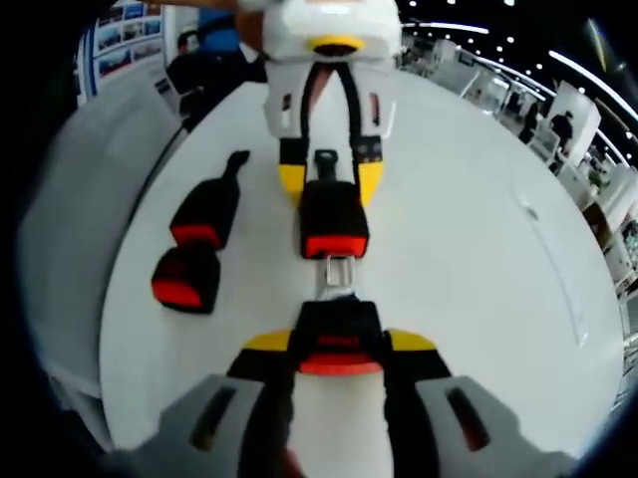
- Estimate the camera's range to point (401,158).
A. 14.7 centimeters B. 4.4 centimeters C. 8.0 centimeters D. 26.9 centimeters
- D
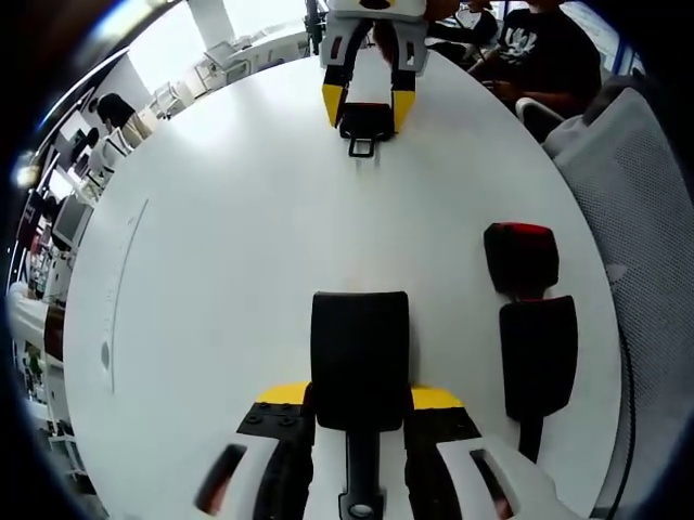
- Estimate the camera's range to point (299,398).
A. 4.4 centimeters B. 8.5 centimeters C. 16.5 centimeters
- B
